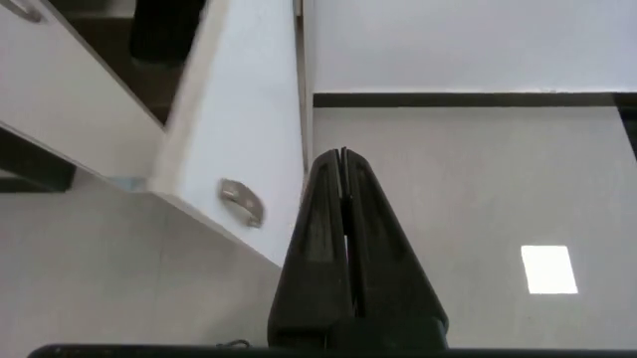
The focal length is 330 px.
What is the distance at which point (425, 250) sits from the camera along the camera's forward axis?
0.927 m

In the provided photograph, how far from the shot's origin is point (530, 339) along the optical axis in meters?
0.868

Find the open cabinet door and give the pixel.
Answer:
(253, 129)

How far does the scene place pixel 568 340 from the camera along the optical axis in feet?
2.826

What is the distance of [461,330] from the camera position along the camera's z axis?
878 mm

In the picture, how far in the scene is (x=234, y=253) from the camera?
0.912 metres

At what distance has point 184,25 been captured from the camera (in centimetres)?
43.9
